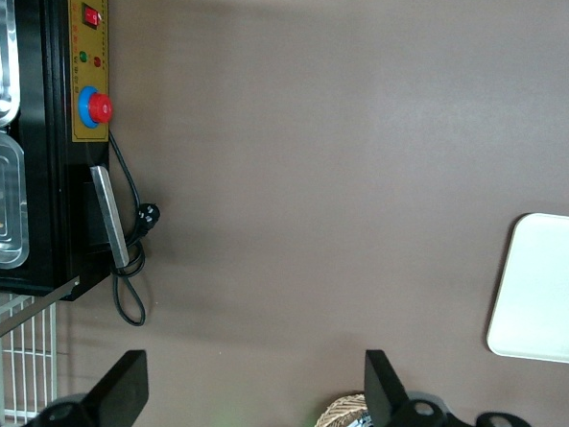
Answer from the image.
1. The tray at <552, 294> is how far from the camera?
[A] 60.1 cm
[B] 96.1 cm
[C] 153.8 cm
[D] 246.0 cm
A
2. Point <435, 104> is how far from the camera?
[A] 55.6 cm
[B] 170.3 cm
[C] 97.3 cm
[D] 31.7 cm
A
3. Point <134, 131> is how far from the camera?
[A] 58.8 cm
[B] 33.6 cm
A
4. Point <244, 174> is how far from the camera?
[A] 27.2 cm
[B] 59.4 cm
B
